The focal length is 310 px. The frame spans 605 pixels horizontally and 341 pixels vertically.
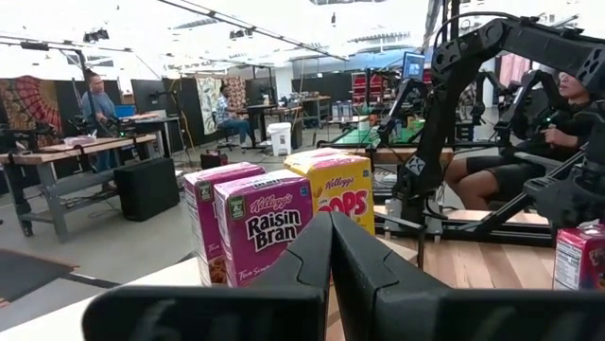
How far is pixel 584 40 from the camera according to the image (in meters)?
0.38

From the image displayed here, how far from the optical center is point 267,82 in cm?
525.8

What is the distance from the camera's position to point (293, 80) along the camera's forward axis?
5236 millimetres

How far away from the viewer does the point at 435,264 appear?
595 mm

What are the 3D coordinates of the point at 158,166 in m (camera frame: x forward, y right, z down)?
(3.374, -1.614, -0.077)

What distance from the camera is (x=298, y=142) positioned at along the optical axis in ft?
17.80

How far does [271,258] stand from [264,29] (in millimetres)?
5140

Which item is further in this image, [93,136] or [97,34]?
[97,34]

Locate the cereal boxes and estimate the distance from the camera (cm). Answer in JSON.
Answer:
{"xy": [260, 227], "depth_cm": 24.2}

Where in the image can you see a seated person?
(529,162)

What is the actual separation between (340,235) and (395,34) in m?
5.56

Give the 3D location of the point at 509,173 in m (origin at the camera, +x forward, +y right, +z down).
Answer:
(1.515, 1.021, 0.003)

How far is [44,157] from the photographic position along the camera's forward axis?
2.56 m

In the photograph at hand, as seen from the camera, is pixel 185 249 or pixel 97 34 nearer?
pixel 185 249

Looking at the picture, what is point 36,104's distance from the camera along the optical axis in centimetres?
324.9

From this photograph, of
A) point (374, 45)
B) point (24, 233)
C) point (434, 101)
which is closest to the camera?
point (434, 101)

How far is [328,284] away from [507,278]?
0.61 metres

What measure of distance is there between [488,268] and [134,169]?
3281mm

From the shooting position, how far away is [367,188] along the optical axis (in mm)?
316
